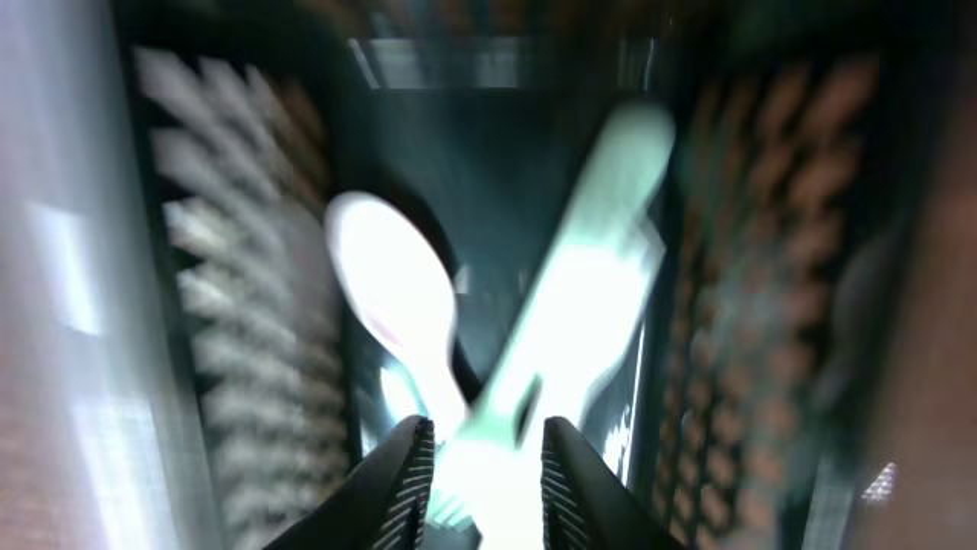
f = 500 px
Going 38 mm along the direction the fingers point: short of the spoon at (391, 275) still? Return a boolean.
true

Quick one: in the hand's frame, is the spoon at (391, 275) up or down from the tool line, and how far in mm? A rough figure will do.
up by 5 mm

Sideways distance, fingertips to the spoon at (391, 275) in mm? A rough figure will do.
left by 29 mm

